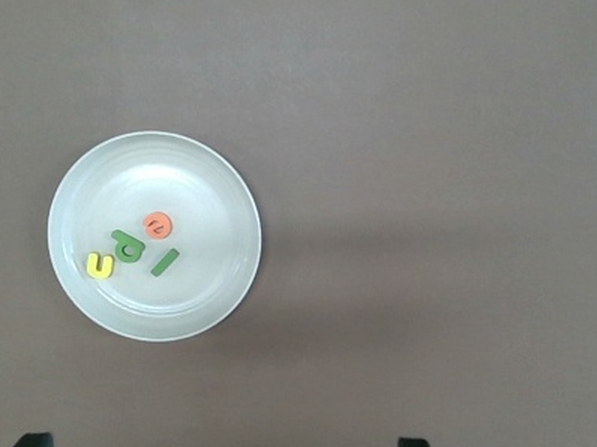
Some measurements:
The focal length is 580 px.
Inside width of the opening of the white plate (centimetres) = 18.6 cm
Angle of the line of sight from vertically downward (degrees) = 8 deg
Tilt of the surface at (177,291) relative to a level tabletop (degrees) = 3 deg
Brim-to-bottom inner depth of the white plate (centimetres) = 1.9 cm
